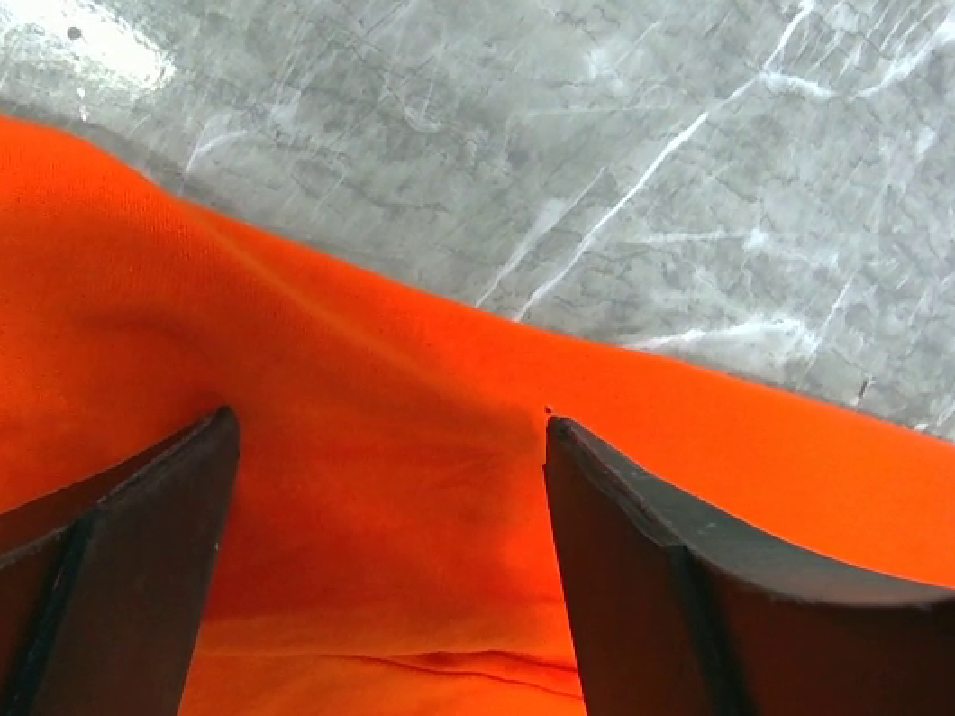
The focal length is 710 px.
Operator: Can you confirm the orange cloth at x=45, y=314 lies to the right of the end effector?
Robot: no
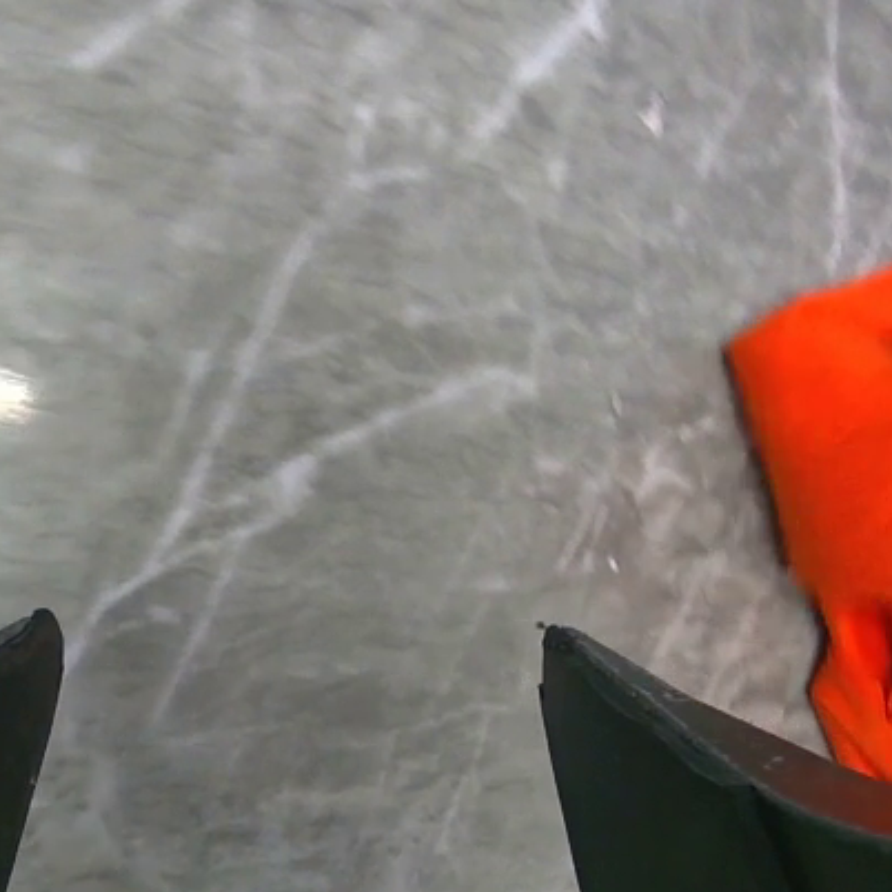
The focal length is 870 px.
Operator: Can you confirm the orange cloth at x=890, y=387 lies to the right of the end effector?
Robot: yes
